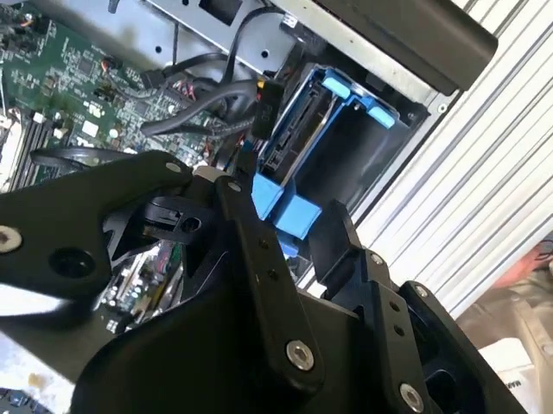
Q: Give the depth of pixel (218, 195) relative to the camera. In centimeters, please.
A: ~10.6 cm
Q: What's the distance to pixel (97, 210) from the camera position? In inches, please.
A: ~3.0 in
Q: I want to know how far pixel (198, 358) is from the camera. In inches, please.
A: ~2.4 in
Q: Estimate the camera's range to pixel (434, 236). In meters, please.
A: ~0.406 m
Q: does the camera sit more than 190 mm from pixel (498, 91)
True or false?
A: true
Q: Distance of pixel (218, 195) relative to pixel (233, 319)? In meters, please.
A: ~0.043 m
